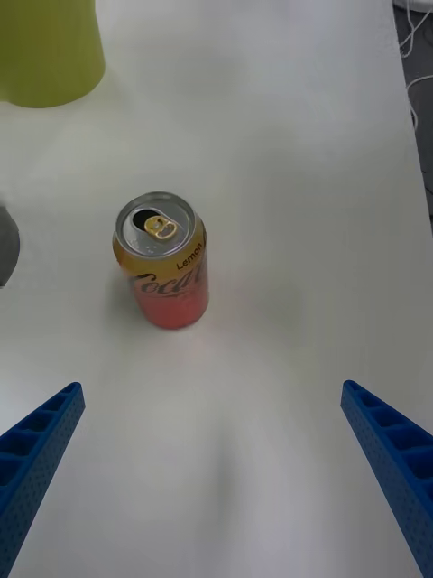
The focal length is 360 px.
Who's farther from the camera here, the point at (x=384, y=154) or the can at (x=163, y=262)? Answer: The point at (x=384, y=154).
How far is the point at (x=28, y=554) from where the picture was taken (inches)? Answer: Approximately 10.0 in.
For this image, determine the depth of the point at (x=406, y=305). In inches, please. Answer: Approximately 13.4 in.
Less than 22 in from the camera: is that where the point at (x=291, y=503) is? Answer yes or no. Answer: Yes.
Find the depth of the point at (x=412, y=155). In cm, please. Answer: Approximately 42.8 cm.
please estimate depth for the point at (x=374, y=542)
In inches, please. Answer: Approximately 10.1 in.
